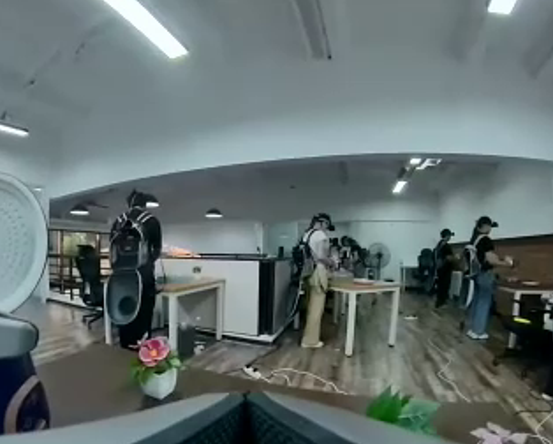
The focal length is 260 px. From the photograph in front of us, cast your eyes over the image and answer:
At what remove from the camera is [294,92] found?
3031mm

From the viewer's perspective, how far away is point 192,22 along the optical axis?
101.18 inches

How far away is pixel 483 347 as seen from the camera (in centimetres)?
253.4

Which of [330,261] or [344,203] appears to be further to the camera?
[344,203]

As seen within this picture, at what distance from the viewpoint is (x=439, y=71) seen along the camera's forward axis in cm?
259.4

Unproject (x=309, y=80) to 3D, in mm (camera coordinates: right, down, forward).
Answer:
(395, -1654, 2998)

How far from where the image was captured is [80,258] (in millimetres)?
2899

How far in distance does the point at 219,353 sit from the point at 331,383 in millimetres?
1183

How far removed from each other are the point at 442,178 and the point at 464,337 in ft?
10.490

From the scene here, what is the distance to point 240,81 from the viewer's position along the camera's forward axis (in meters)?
3.227

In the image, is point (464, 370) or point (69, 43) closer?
point (464, 370)

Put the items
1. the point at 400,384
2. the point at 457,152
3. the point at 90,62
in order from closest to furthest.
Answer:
the point at 400,384 → the point at 457,152 → the point at 90,62

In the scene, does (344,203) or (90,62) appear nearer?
(90,62)

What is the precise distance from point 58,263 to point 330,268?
5.287m

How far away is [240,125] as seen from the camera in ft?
10.456

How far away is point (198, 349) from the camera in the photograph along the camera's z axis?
249.6cm

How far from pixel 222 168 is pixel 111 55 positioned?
217.0 centimetres

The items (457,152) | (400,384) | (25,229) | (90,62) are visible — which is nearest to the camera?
(25,229)

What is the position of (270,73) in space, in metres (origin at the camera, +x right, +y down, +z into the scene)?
(-0.048, -1.829, 3.128)

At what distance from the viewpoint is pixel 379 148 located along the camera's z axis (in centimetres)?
270.5

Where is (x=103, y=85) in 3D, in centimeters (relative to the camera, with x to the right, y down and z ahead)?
(-257.1, -218.8, 343.9)

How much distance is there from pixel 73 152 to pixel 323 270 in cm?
481.1

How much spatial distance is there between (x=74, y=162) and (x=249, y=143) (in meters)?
3.472
